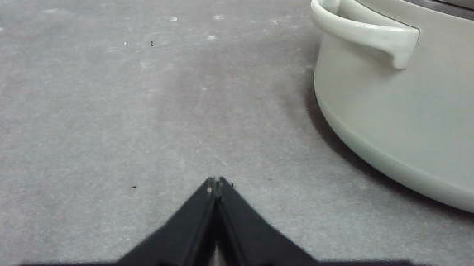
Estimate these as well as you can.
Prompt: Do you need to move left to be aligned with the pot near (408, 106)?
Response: no

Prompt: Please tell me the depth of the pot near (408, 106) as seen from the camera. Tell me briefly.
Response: Somewhere near 22.5 centimeters.

